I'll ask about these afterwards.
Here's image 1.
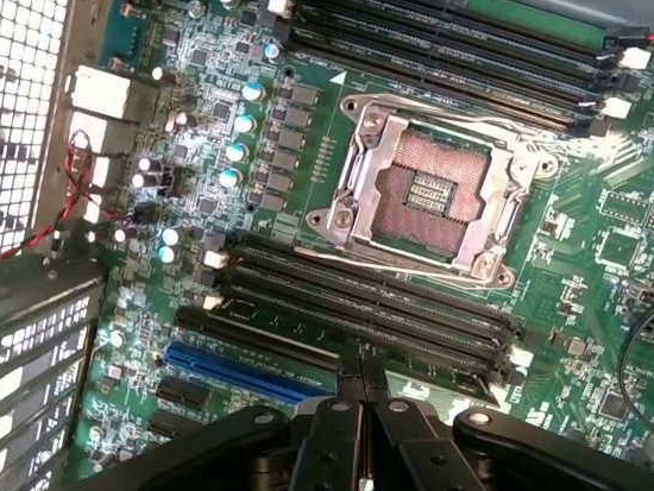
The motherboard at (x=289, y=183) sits 22.0 cm from the camera.
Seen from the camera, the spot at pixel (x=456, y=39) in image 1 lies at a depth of 20.3 cm.
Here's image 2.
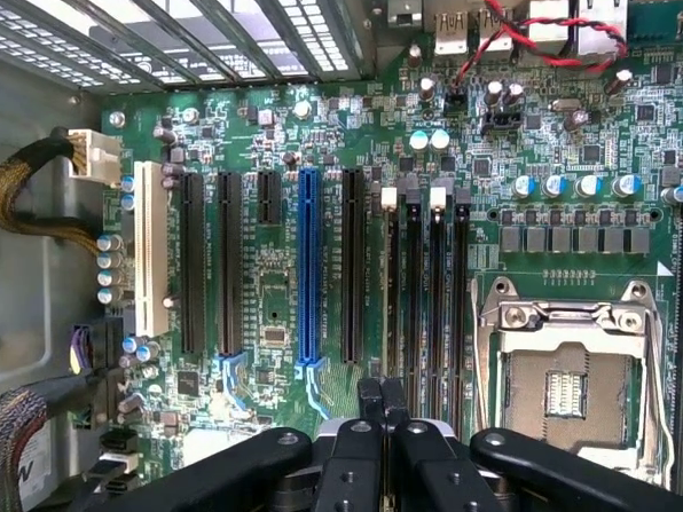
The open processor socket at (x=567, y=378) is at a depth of 19.5 cm.
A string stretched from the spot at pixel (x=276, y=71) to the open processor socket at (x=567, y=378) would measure 19.0 cm.
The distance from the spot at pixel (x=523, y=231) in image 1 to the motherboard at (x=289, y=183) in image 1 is 11.2 cm.
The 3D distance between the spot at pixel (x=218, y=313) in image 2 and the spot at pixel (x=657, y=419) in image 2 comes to 20.2 cm.
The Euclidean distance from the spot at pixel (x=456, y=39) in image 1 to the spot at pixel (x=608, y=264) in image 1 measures 12.5 cm.
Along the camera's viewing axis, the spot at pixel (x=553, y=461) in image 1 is 8.7 cm out.
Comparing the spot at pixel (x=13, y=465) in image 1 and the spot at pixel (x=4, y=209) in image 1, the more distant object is the spot at pixel (x=13, y=465) in image 1.
